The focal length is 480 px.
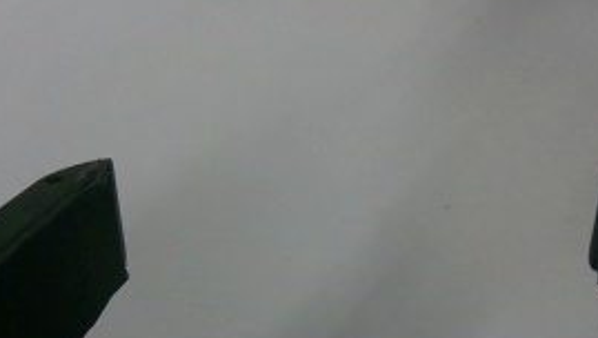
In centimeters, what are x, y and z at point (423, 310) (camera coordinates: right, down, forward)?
(4.4, 4.9, 17.0)

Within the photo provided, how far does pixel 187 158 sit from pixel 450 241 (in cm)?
11.5

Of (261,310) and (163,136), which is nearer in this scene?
(261,310)

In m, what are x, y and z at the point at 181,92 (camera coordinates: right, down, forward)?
(-0.057, -0.038, 0.237)

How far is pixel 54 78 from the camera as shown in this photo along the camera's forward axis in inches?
9.77

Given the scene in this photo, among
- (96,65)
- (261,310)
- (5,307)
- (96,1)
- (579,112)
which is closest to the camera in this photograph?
(5,307)

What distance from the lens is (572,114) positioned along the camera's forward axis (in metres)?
0.21

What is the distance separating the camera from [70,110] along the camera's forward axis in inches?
9.28

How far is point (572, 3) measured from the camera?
0.826 ft

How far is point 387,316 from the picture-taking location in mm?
170

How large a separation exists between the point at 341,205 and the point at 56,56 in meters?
0.17

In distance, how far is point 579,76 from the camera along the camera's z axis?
0.731ft

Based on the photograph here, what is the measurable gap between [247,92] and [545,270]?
0.15 meters

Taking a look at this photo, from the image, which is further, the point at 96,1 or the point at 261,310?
the point at 96,1

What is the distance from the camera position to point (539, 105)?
21.6cm

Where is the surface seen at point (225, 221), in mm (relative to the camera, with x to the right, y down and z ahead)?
(-29, 21, 196)

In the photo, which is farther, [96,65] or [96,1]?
[96,1]

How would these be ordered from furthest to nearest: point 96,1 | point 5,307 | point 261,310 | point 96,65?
point 96,1 > point 96,65 > point 261,310 > point 5,307

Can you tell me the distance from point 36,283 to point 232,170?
0.14 m

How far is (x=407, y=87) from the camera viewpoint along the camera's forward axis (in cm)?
22.8

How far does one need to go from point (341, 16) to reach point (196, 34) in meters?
0.08

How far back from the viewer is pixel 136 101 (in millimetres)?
236

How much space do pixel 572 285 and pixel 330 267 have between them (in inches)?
3.42
